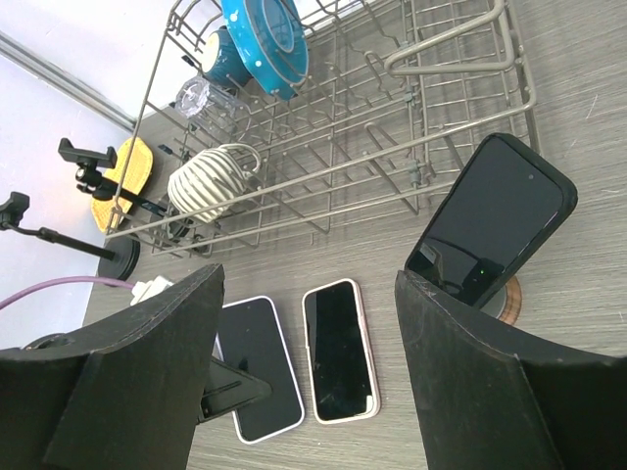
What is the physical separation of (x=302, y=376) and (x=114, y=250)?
0.50 metres

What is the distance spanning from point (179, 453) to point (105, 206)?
2.800ft

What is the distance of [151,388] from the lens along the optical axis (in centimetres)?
8.7

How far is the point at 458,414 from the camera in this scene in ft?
0.28

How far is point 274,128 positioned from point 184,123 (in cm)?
28.3

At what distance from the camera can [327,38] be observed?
2.068 ft

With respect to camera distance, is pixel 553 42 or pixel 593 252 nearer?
pixel 593 252

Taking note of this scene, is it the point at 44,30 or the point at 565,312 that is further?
the point at 44,30

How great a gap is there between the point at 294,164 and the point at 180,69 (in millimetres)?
433

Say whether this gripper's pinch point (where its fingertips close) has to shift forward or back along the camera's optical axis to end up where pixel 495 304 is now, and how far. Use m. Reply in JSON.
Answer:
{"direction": "forward", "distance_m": 0.206}

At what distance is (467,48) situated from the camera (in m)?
0.48

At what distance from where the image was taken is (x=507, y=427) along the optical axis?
6.5 cm

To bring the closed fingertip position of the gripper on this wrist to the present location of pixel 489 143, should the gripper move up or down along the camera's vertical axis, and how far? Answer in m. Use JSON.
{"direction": "up", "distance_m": 0.080}

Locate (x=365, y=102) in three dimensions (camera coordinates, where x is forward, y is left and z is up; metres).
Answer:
(0.543, -0.072, 0.188)

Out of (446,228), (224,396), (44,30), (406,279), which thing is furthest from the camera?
(44,30)

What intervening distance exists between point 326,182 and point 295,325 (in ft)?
0.64

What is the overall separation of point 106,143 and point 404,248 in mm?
813

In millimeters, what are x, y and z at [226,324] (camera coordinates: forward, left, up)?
(521, 120, -123)

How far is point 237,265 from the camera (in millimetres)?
571

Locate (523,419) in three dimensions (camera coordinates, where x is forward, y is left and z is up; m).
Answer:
(0.060, -0.033, -0.029)

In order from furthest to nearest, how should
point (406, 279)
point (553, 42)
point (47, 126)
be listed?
point (47, 126) > point (553, 42) > point (406, 279)

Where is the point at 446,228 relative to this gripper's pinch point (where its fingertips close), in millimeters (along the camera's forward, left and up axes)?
(151, -106, 23)

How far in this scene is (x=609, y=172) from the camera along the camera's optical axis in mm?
353

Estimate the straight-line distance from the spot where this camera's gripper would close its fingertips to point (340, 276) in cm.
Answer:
32.4

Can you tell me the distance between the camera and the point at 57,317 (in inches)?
30.49

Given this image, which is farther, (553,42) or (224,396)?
(553,42)

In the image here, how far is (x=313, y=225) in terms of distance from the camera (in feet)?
1.64
